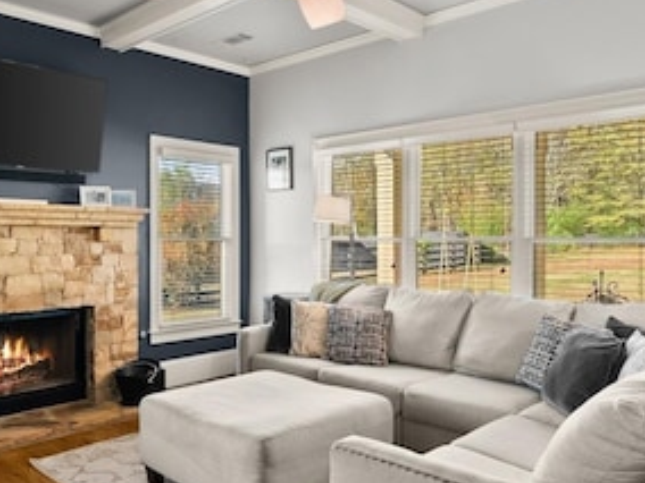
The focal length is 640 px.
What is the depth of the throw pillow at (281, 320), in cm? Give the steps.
Edges: (282, 295), (277, 353)
Actual size ≈ 40.3 cm
Size in the image = sqrt((282 - 277)^2 + (353 - 295)^2) = 58 px
Depth = focal length * actual size / size in the image = 640 * 40.3 / 58 = 444.7 cm
